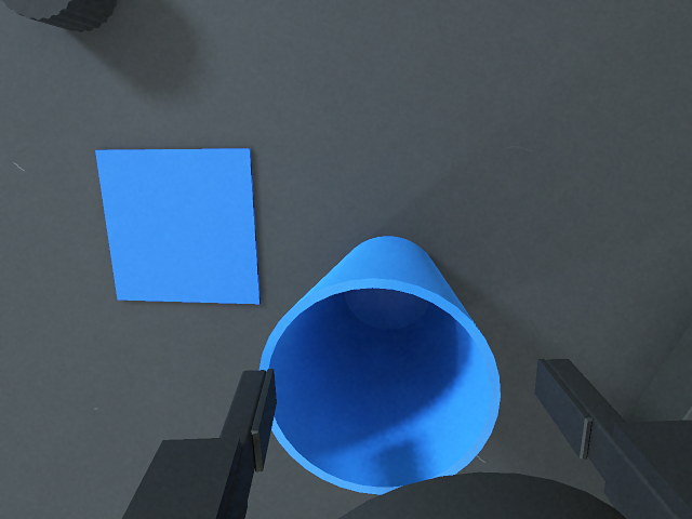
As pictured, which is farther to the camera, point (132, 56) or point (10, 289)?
point (10, 289)

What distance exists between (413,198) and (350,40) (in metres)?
0.080

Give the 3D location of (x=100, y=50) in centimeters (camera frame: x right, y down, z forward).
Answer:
(-12.3, -10.5, 24.2)

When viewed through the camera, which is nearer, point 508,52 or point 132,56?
point 508,52

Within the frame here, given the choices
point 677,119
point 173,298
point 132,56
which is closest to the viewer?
point 677,119

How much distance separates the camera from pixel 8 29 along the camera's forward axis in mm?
245

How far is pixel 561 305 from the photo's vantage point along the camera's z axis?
249 mm

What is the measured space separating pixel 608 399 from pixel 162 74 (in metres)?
0.287

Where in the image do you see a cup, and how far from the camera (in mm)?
(382,373), 222 mm

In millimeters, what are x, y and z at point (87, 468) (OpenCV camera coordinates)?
(-168, 136, 314)

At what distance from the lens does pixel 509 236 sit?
0.242 m

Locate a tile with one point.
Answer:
[181,224]

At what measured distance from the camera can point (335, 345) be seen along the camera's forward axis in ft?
0.735

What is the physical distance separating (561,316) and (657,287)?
4.7cm

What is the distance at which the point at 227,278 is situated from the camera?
0.264 meters

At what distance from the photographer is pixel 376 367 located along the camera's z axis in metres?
0.227

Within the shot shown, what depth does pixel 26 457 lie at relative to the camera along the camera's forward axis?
12.52 inches

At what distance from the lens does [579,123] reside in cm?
22.5

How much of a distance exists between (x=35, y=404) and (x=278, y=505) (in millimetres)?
166
